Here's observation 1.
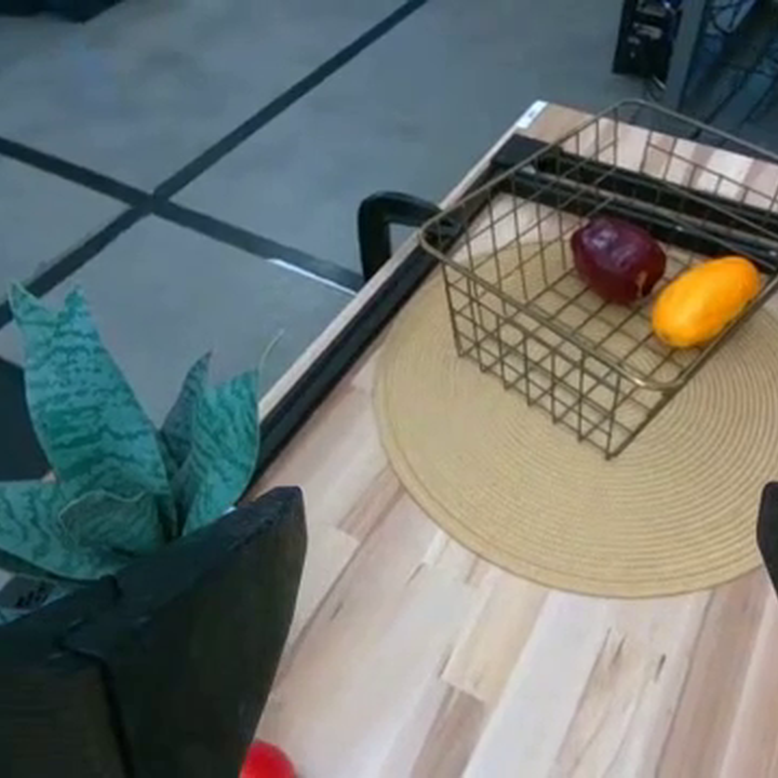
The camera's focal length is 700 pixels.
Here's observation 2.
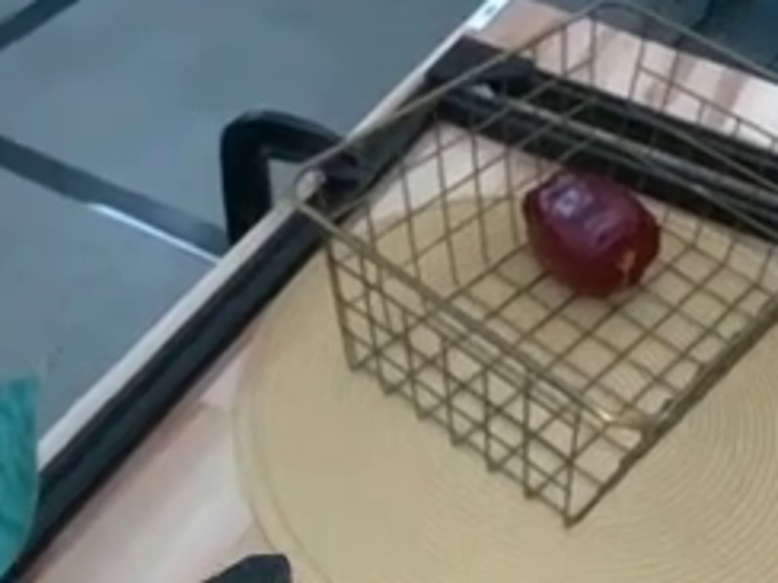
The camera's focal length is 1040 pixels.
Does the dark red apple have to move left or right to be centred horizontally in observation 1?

left

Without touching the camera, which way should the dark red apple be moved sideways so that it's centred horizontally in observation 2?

left

